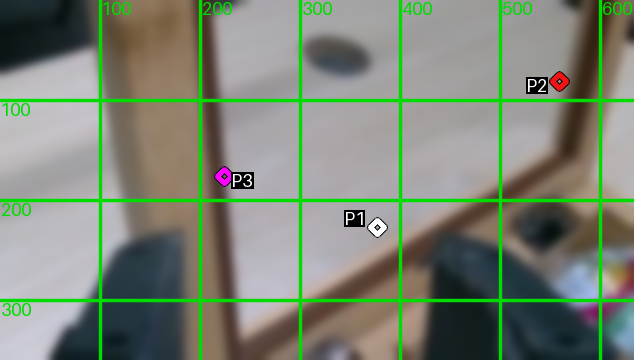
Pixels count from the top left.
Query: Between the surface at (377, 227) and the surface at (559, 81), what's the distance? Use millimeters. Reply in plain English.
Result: Taking depth into account, the surface at (377, 227) and the surface at (559, 81) are 108 mm apart.
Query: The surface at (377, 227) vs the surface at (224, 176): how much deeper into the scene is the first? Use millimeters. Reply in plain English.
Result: The difference in camera distance, the surface at (377, 227) minus the surface at (224, 176), is 70 mm.
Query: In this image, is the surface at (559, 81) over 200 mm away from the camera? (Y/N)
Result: Y.
